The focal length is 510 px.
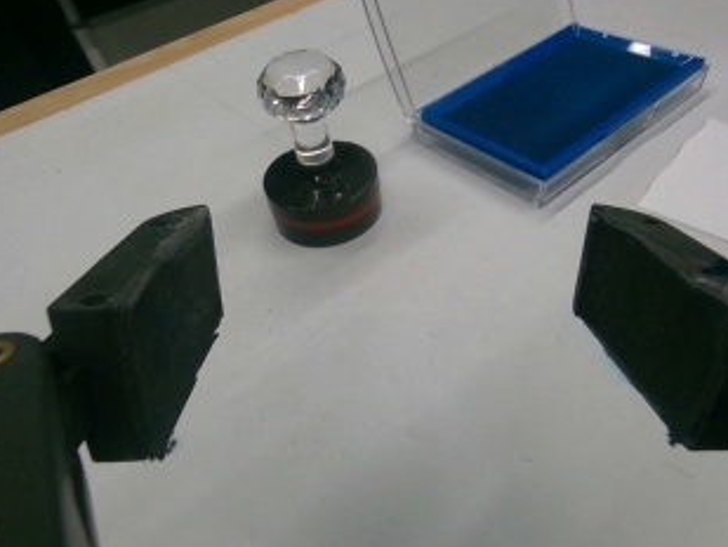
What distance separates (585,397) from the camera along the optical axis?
0.168 meters

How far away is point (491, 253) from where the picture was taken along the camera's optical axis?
21.8 cm

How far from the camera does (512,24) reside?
364mm

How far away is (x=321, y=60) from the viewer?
0.202 meters

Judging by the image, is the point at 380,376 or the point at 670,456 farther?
the point at 380,376

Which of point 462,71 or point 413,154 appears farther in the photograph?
point 462,71

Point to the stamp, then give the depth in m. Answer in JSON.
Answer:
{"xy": [321, 166], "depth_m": 0.229}

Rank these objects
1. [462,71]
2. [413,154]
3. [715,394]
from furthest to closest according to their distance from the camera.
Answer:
[462,71], [413,154], [715,394]

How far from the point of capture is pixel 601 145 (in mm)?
236

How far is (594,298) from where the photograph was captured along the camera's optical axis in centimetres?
10.4

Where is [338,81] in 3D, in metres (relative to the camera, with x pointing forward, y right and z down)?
(0.203, -0.010, -0.077)

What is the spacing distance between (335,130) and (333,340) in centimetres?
15.1

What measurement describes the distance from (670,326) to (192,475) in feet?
0.489

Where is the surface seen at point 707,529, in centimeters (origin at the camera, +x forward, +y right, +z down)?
(13.8, 9.5, 7.0)

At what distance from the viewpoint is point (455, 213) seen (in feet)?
0.779

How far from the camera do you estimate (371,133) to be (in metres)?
0.295

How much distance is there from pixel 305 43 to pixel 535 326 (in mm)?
305

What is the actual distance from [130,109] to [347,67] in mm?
156
